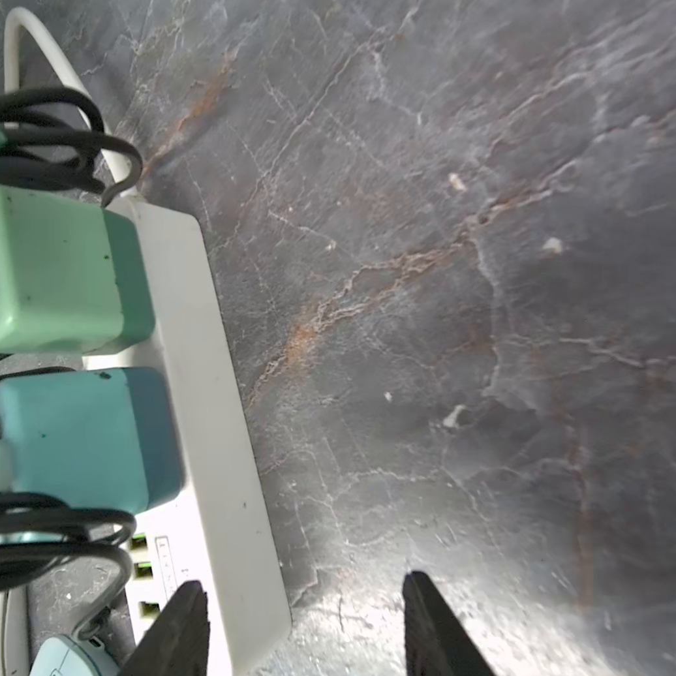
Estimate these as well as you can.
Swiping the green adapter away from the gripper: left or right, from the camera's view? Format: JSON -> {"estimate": "left"}
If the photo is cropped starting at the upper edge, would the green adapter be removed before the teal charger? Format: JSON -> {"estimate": "yes"}
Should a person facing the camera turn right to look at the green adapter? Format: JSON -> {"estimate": "yes"}
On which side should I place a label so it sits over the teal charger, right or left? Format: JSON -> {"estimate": "left"}
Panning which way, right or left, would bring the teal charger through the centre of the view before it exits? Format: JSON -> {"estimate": "left"}
